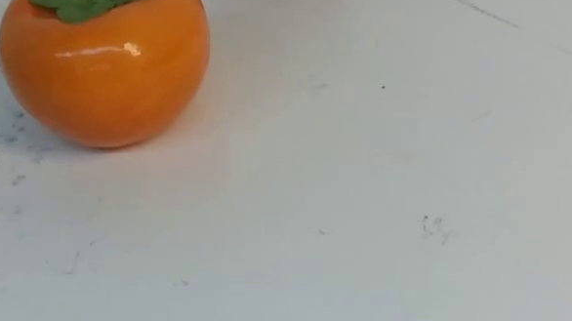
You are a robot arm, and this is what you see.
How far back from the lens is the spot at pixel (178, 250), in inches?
Looks like 12.7 in.

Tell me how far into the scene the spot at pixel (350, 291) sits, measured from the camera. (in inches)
Approximately 11.7 in.

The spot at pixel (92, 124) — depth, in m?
Estimated at 0.345 m.

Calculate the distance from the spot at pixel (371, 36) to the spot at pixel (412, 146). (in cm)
Just about 8.8 cm.

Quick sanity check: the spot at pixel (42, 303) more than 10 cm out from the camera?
Yep

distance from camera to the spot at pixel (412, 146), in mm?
It's 357 mm away.

